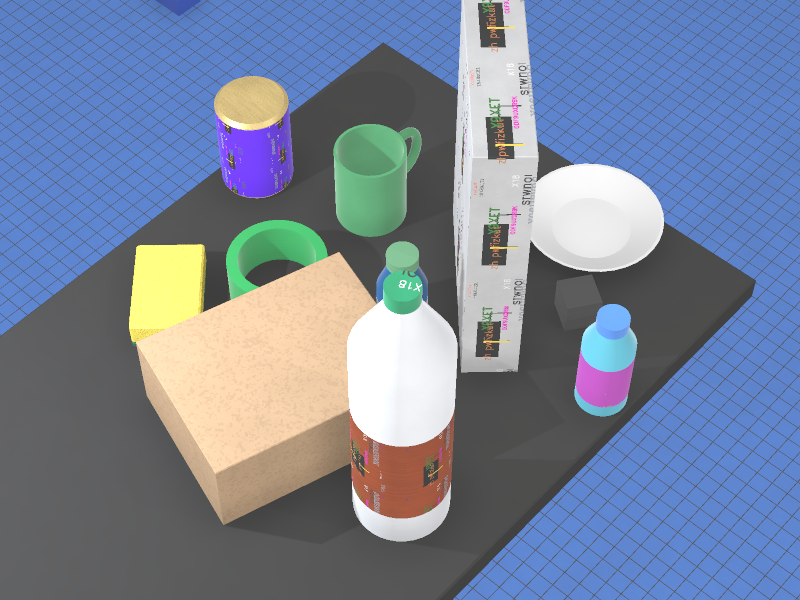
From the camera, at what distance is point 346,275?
1583 mm

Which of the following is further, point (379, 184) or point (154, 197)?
point (154, 197)

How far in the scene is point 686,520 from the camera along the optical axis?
8.530 feet

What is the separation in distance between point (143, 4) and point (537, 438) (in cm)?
195.7

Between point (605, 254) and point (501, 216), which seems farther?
point (605, 254)

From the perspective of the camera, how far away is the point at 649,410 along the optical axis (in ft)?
8.934

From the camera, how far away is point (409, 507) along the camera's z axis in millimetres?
1465

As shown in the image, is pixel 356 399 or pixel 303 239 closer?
pixel 356 399

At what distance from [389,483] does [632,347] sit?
0.860 ft

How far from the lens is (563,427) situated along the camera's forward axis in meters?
1.585

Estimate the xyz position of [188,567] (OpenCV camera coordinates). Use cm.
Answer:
(-18.5, 23.4, 149.5)

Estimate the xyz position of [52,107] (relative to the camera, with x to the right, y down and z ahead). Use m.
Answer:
(-0.637, -0.353, 3.128)

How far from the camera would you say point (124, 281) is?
168.9 cm

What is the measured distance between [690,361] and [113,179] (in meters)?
1.058

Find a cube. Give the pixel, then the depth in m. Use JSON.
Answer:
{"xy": [577, 302], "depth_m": 1.630}

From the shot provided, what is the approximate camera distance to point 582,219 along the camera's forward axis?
5.690 feet

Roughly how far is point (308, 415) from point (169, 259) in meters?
0.270

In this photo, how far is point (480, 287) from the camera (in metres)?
1.519

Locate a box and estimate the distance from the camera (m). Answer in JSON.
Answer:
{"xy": [260, 385], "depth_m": 1.507}
